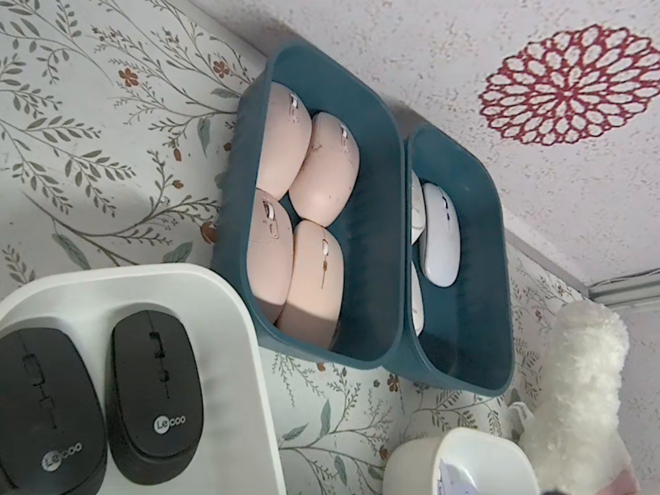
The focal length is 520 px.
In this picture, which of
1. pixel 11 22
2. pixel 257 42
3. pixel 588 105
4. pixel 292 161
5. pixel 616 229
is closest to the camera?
pixel 11 22

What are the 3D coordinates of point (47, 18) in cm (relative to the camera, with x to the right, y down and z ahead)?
(-20.3, -15.4, 35.3)

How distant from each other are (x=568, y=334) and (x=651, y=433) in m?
0.405

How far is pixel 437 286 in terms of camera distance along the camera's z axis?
23.11 inches

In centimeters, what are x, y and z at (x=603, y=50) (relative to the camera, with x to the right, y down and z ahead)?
(25.9, -17.7, 51.1)

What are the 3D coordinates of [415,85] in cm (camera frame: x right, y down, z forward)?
(8.8, -16.5, 56.3)

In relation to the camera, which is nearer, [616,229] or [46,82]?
[46,82]

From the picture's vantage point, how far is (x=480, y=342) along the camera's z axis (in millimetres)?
568

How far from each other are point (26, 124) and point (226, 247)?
0.153 metres

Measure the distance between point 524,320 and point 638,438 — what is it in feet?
1.043

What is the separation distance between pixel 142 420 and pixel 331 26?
1.226 feet

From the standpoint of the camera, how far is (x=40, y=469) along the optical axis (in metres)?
0.260

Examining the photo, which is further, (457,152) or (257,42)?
(457,152)

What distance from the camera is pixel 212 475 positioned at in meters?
0.354

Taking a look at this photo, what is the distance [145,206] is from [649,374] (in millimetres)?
844

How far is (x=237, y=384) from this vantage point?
1.139 feet

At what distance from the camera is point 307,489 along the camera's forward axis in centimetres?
41.0

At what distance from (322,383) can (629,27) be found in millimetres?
407

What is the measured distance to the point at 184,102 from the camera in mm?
419

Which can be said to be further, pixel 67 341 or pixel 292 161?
pixel 292 161

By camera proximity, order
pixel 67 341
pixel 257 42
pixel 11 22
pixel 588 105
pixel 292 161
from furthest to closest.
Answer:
pixel 588 105 → pixel 257 42 → pixel 292 161 → pixel 11 22 → pixel 67 341

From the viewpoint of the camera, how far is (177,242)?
1.257ft

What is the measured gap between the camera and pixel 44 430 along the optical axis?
26.7cm
